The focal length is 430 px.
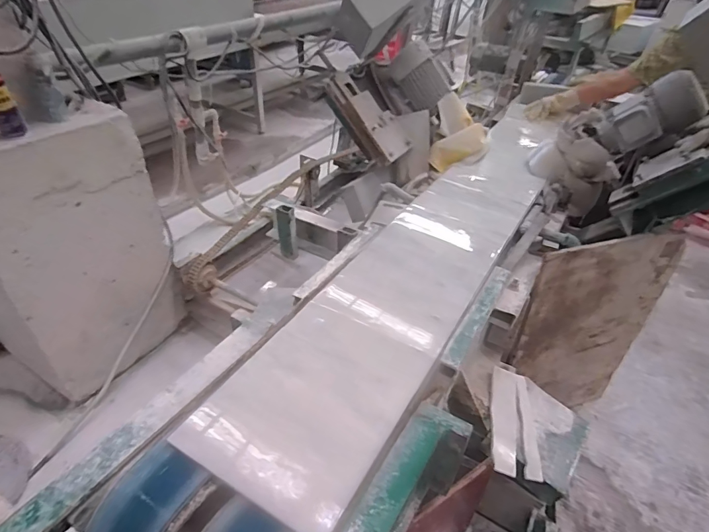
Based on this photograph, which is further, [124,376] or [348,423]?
[124,376]

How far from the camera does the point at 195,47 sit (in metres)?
1.936

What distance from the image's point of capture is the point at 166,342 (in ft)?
5.840

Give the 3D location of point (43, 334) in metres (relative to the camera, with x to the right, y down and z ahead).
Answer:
(-0.994, 0.223, 1.325)

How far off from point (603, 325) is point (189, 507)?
131.3 centimetres

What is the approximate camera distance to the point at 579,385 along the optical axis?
60.10 inches

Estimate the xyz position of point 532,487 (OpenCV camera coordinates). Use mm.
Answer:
(455, 572, 1055)

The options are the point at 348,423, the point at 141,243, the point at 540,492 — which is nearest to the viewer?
the point at 348,423

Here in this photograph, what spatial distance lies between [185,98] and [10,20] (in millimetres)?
944

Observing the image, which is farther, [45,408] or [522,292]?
[45,408]

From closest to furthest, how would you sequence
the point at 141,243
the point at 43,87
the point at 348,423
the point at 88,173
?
the point at 348,423 → the point at 43,87 → the point at 88,173 → the point at 141,243

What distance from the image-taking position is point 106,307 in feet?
4.800

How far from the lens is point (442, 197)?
133.6cm

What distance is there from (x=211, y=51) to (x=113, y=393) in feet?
5.044

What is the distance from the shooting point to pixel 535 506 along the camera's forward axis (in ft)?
3.506

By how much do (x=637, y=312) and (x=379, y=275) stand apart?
961mm

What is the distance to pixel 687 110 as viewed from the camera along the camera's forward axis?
1220 millimetres

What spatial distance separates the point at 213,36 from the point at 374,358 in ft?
5.868

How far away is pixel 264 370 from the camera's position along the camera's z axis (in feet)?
2.591

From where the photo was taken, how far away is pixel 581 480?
1376mm

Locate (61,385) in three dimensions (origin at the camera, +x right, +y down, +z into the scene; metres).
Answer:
(-1.007, 0.414, 1.410)

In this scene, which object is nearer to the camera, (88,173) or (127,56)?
(88,173)

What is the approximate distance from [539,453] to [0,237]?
154.4 cm
